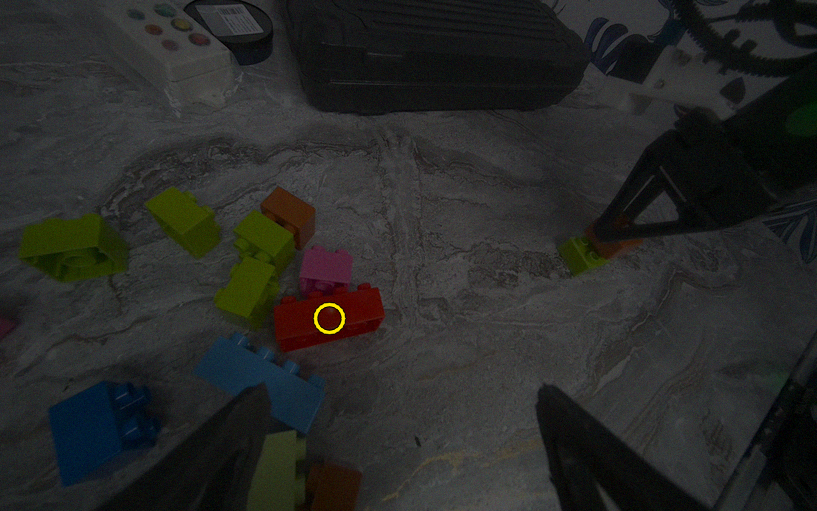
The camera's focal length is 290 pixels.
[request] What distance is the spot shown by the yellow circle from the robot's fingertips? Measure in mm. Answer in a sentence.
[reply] The straight-line distance between the gripper tips and the spot shown by the yellow circle is 87 millimeters.
